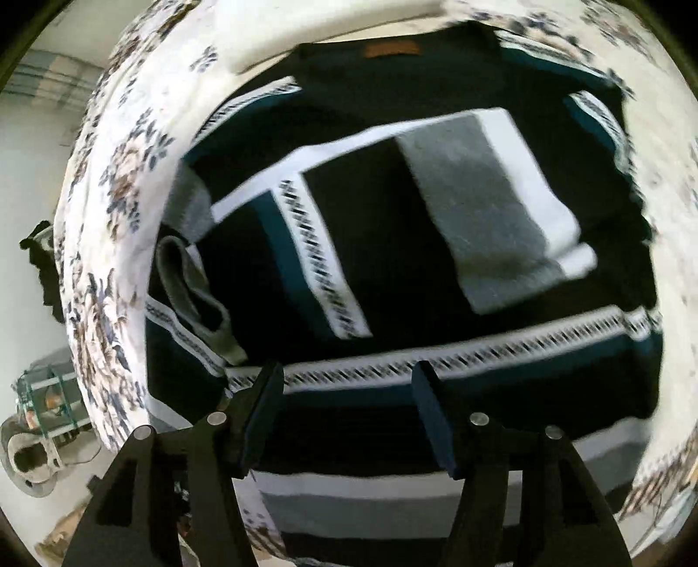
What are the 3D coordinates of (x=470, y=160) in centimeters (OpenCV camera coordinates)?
(6.6, -7.4, 12.2)

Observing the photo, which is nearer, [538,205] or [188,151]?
[538,205]

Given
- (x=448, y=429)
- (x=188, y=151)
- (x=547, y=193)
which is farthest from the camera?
(x=188, y=151)

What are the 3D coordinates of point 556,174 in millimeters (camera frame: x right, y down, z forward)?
(121, -71, 109)

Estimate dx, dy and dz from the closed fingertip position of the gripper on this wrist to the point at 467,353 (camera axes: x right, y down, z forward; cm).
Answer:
(6.3, -0.5, 0.4)

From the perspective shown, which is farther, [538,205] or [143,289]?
[143,289]

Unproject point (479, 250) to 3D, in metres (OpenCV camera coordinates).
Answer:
(0.067, -0.023, 0.126)

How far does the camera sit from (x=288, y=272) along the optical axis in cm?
15.7

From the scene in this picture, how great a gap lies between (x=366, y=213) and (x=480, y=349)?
0.319 ft

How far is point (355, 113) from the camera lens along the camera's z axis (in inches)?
5.32

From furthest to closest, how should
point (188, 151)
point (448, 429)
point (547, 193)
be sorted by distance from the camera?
point (188, 151), point (547, 193), point (448, 429)

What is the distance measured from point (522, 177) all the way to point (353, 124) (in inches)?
4.04

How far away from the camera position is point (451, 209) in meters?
0.128

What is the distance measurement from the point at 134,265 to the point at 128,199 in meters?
0.080

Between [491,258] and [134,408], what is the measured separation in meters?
0.386

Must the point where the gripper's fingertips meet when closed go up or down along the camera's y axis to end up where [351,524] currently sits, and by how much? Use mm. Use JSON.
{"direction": "down", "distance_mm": 150}

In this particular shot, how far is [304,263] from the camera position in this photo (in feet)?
0.503

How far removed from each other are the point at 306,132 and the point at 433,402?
0.532ft

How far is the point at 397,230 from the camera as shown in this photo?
0.137 m

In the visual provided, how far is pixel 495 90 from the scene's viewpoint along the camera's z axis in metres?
0.112

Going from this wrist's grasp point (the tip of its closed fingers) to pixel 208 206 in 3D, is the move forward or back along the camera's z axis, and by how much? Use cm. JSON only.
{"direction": "forward", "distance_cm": 4.2}

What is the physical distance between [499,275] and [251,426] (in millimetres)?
132

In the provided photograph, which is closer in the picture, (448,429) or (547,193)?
(448,429)

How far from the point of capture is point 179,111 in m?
0.181

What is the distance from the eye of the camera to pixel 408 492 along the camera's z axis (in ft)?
0.482

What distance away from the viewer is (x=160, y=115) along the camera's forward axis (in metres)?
0.190

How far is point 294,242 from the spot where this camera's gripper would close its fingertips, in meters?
0.080
